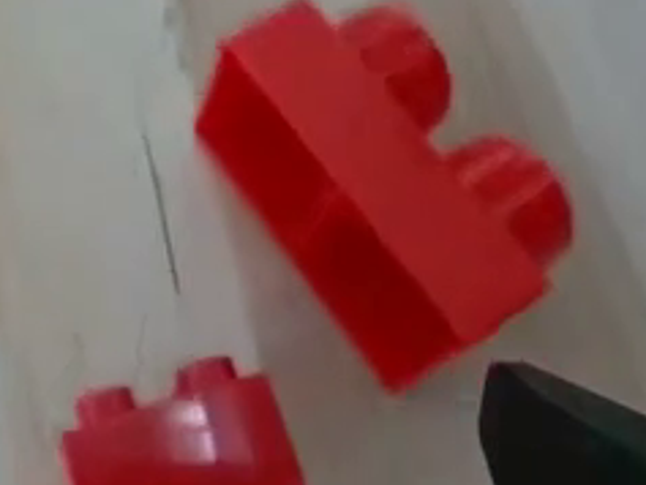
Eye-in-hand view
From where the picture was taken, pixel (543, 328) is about 6.9 in away.
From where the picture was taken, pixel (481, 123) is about 7.4 in away.
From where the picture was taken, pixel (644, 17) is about 8.0 in away.
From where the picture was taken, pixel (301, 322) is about 6.5 in away.
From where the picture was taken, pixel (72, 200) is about 6.5 in away.
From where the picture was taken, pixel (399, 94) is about 6.1 in away.
